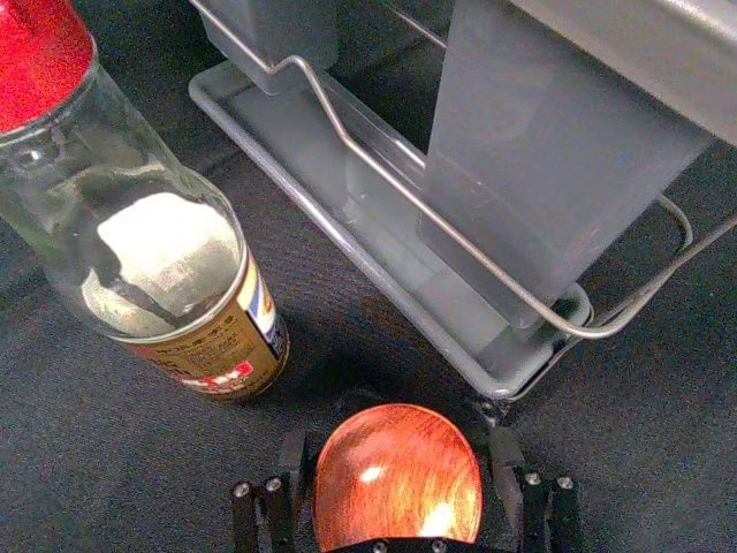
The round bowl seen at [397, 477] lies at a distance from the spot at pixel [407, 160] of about 150 mm.
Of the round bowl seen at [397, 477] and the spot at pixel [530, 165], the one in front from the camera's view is the spot at pixel [530, 165].
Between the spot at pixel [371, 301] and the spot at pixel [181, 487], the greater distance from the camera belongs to the spot at pixel [371, 301].
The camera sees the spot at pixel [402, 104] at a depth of 264 mm.
